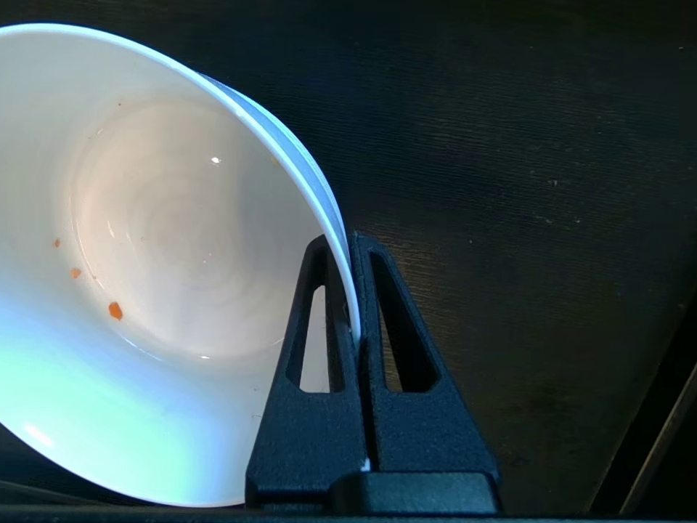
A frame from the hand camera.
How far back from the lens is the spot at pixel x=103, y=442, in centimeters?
Looks like 13.5cm.
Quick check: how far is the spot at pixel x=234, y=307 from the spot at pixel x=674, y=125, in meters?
Close to 0.149m.
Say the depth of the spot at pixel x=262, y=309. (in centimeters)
It's 15.8cm away.
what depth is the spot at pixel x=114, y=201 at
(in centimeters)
Roughly 14.7cm from the viewpoint.
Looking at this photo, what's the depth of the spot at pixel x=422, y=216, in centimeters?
The depth is 16.4cm.
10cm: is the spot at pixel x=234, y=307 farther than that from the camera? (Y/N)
Y
